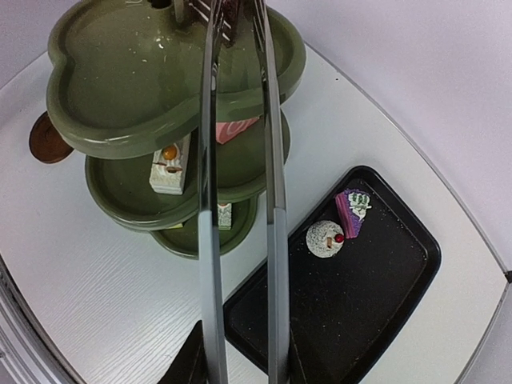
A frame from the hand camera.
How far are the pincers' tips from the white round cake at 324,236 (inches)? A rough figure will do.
12 inches
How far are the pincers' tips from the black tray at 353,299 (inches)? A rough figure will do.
14 inches
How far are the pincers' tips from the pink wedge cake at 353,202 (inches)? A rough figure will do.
13 inches
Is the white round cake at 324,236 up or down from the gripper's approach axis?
down
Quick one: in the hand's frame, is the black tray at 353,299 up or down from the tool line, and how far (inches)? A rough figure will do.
down: 9 inches
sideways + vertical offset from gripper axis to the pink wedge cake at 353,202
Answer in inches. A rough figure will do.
right: 6 inches; down: 4 inches
